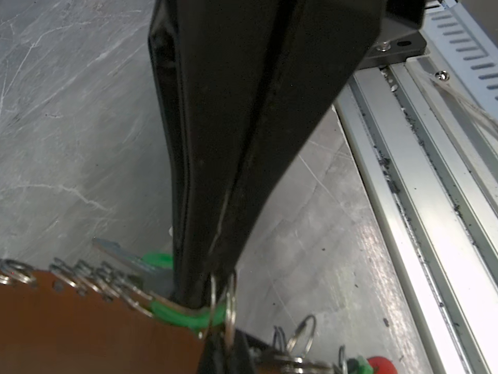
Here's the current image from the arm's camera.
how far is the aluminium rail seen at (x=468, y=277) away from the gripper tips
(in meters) 0.153 m
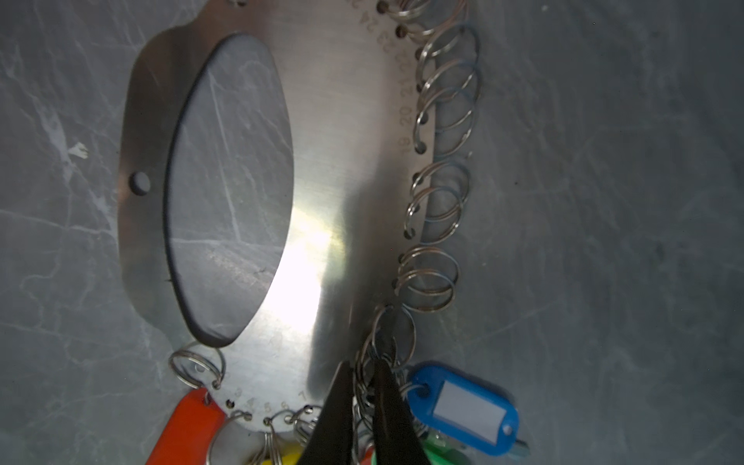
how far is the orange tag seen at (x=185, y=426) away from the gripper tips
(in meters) 0.078 m
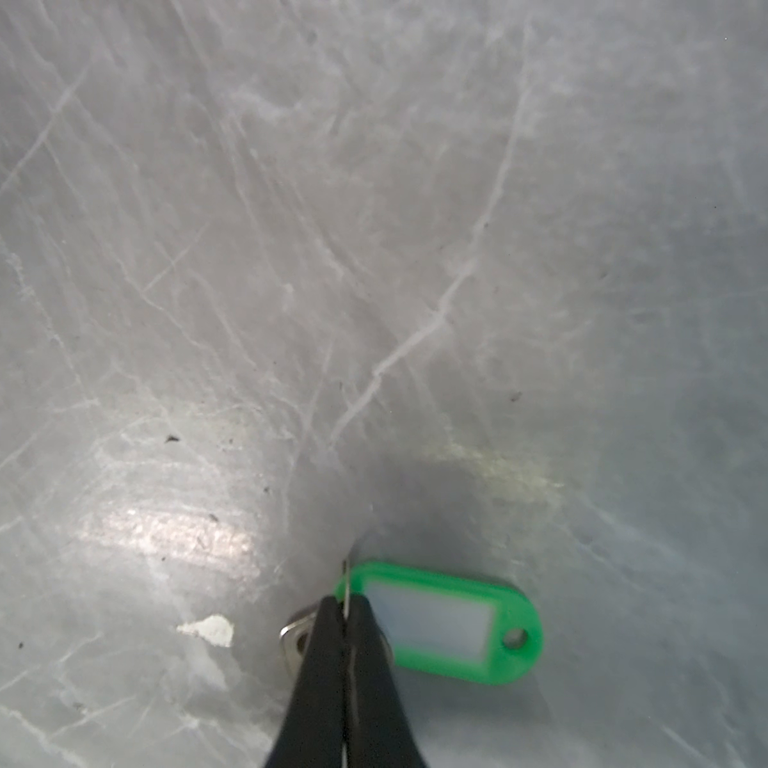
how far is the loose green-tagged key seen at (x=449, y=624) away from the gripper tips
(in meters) 0.026 m
